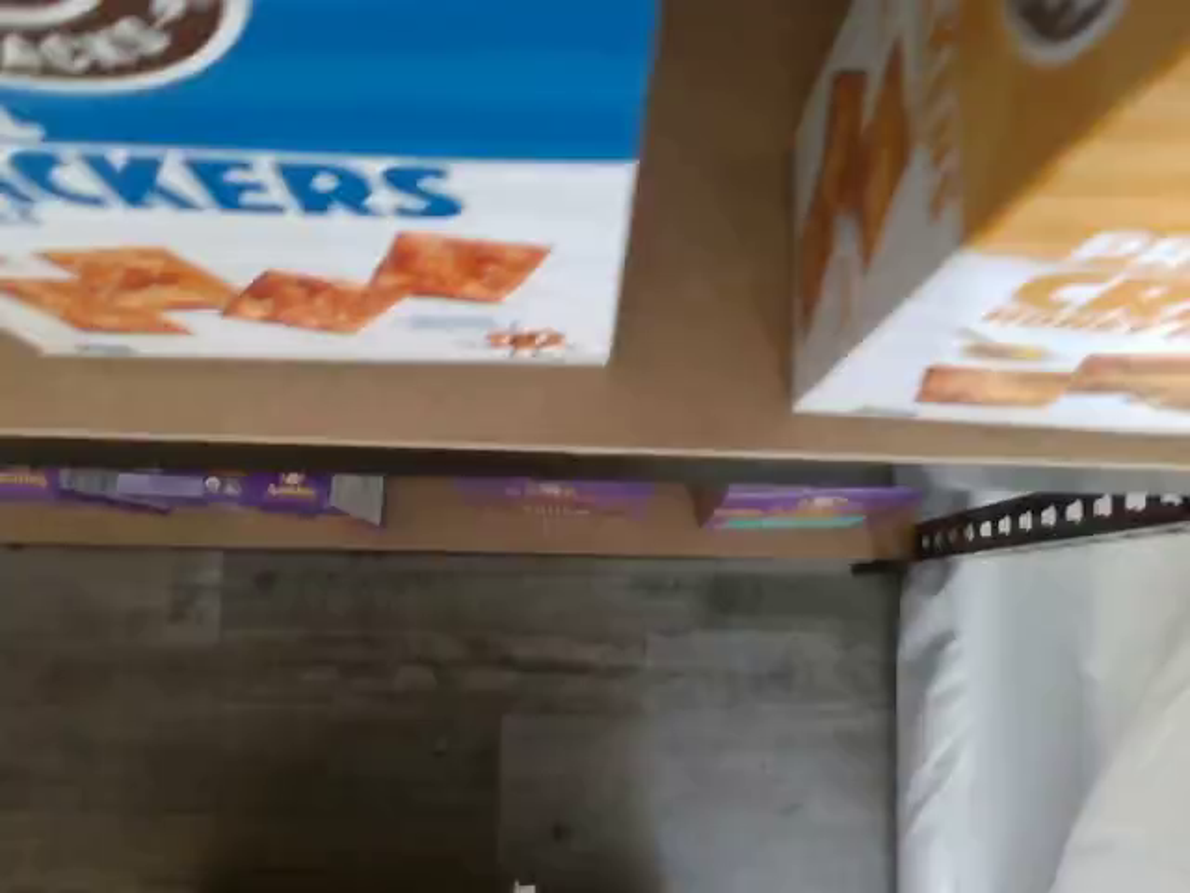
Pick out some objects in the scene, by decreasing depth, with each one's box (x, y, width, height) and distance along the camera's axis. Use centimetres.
- purple box: [457, 478, 197, 37]; 80.4 cm
- purple box: [692, 484, 228, 46]; 77.8 cm
- purple box: [108, 471, 277, 55]; 72.4 cm
- black metal bracket: [915, 493, 275, 67]; 69.2 cm
- blue cracker box: [0, 0, 656, 365]; 16.0 cm
- orange cracker box: [794, 0, 396, 433]; 14.1 cm

